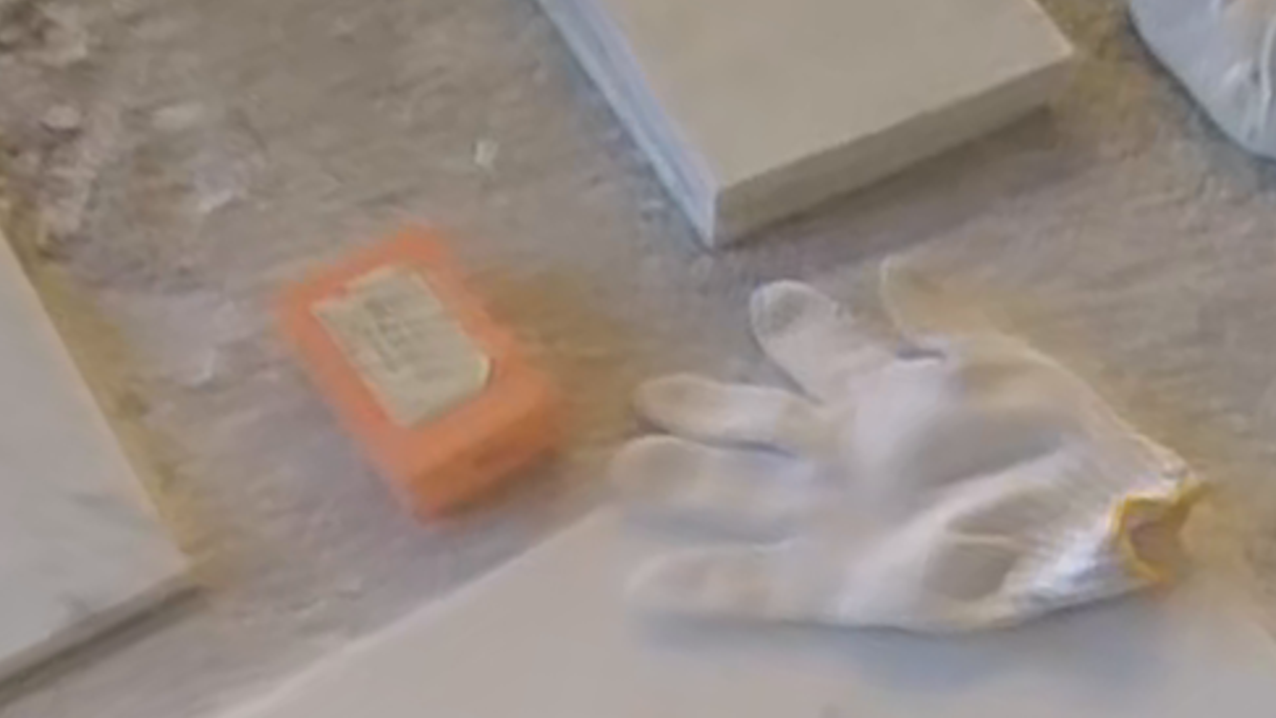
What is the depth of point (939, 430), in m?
0.660
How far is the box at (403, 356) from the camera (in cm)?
68.1
